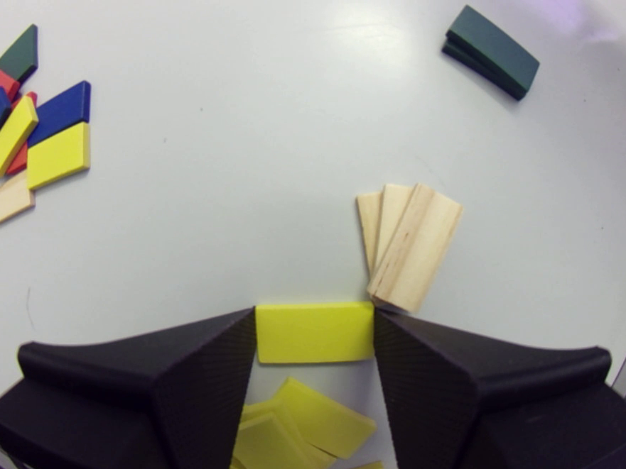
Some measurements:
- What distance is the yellow wooden domino brick @ (309, 332) from the camera at? Roughly is fine.
- 11 centimeters
- Longest side of the yellow wooden domino brick @ (309, 332) — how long? Roughly is fine.
- 4 centimeters
